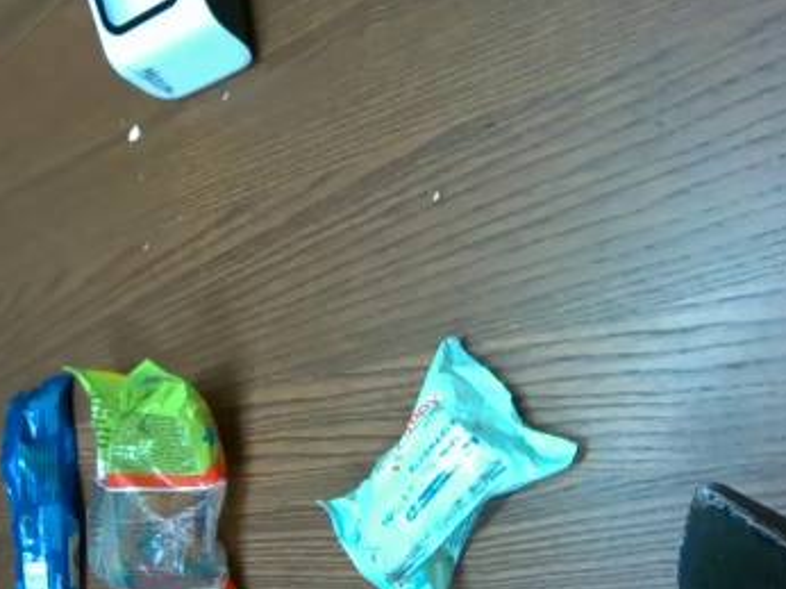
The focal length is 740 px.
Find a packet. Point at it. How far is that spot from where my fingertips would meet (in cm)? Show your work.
Where the fingertips would meet: at (318, 522), depth: about 9.5 cm
Packet: at (471, 455), depth: about 33.7 cm
Forward = object depth - fingertip depth = 33.7 - 9.5 = 24.2 cm
Right of the fingertips: about 6.9 cm
Down from the fingertips: about 5.9 cm
Total distance = sqrt(forward^2 + right^2 + down^2) = sqrt(24.2^2 + 6.9^2 + 5.9^2) = 25.8 cm
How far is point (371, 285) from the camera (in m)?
0.42
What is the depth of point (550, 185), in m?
0.38
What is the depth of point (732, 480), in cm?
31.3
